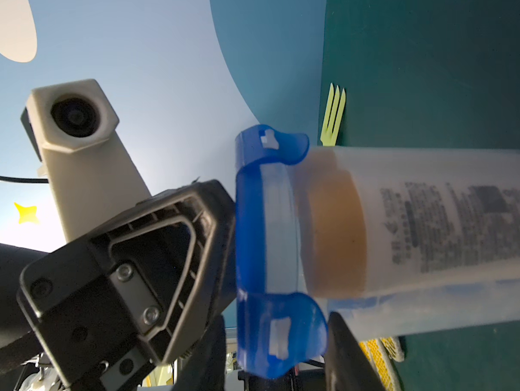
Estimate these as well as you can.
1. Are my finger tips less than 22 cm off from the small green hand fork?
No
